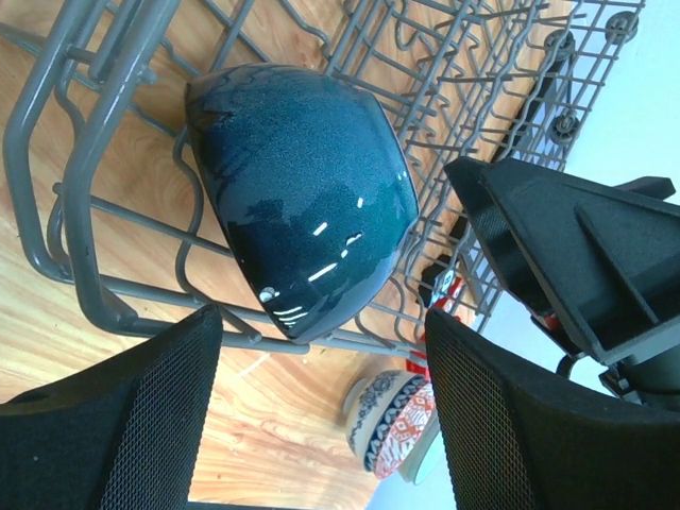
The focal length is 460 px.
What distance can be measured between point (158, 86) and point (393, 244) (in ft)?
0.408

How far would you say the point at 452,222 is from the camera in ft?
1.842

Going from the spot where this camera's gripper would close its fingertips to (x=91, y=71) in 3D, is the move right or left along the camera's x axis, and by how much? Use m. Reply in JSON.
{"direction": "left", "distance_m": 0.049}

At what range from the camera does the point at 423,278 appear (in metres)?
0.552

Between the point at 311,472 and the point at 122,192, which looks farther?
the point at 311,472

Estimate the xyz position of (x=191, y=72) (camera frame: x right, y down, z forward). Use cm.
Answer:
(-6.8, -8.3, 20.7)

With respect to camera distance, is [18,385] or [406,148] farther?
[406,148]

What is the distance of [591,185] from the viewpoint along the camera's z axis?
0.169m

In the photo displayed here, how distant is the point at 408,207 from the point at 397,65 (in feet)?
0.605

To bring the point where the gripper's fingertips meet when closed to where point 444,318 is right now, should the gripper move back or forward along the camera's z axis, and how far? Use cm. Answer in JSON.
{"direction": "back", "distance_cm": 1.9}

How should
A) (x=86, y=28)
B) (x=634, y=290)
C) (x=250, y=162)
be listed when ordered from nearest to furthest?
(x=86, y=28)
(x=250, y=162)
(x=634, y=290)

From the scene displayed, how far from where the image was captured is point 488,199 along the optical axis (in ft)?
0.792

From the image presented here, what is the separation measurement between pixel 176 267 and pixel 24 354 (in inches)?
3.15

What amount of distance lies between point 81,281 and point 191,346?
0.100 feet

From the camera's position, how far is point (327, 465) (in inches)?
21.67

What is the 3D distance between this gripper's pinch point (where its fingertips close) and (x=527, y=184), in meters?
0.090

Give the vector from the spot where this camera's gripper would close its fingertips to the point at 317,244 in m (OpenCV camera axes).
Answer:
(-0.001, -0.023, 0.005)

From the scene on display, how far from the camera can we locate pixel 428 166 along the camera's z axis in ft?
1.465

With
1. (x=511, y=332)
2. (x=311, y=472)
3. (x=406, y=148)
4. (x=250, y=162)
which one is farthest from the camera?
(x=511, y=332)

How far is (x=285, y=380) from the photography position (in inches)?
15.29

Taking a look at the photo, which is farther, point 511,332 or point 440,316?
point 511,332

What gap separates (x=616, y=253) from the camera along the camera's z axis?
0.568 ft

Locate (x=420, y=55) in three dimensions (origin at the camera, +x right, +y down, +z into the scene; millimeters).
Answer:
(62, -155, 360)

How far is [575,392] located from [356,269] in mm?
93

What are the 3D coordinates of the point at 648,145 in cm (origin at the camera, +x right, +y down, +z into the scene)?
(47.3, -16.9, 71.7)

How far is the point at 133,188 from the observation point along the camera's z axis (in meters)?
0.208

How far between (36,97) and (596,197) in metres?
0.181
